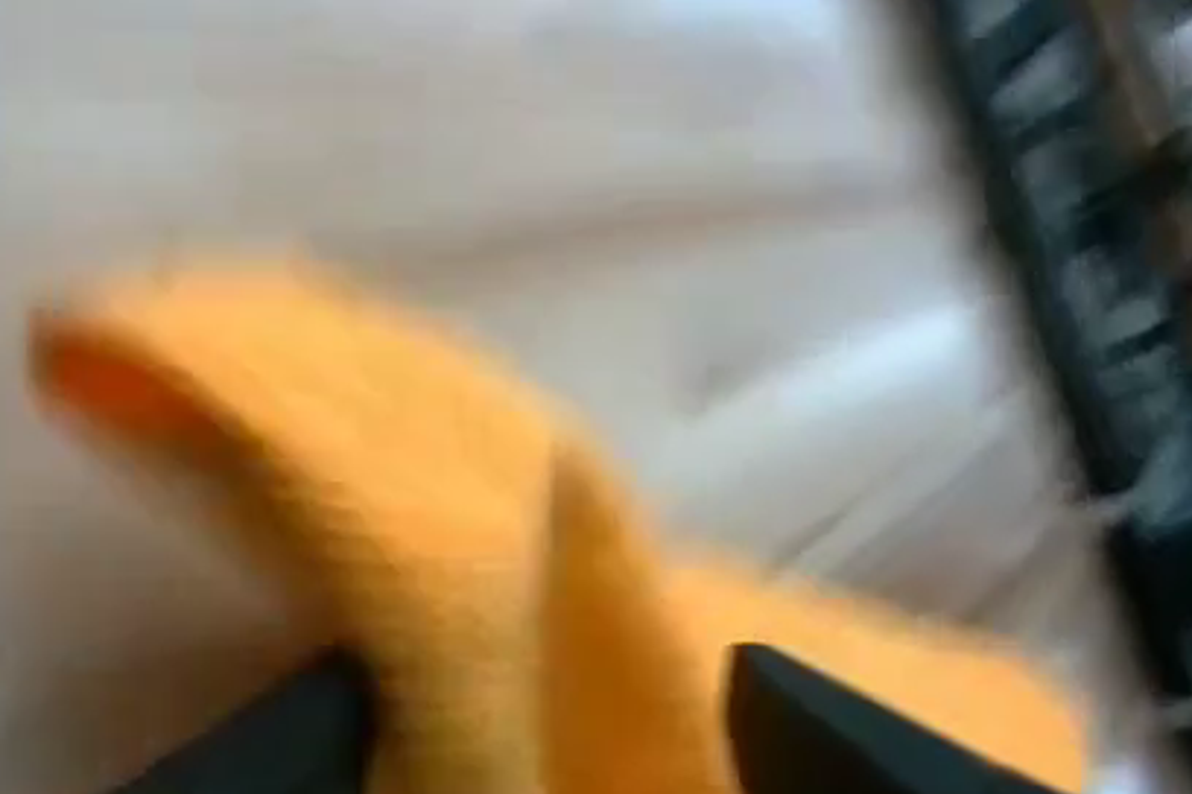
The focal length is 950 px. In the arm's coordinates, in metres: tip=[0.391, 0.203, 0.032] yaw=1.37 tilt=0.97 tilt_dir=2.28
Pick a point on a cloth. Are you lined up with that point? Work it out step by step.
Cloth: pixel (448, 488)
Going straight down, the gripper lands at: (529, 696)
Offset right in the picture ≈ -0.013 m
Offset up in the picture ≈ 0.024 m
Picture right, in the arm's axes = (cos(yaw), sin(yaw)) = (cos(1.37), sin(1.37)) = (0.199, 0.980)
Picture up, in the arm's axes = (-sin(yaw), cos(yaw)) = (-0.980, 0.199)
Move = offset right × picture right + offset up × picture up = -0.013 × (0.199, 0.980) + 0.024 × (-0.980, 0.199) = (-0.026, -0.008) m
New position = tip + move = (0.391, 0.203) + (-0.026, -0.008) = (0.365, 0.195) m
Length of the move = √((-0.026)² + (-0.008)²) = 0.027 m
Lined up (within 0.02 m)? 0.027 ≥ 0.02, so no
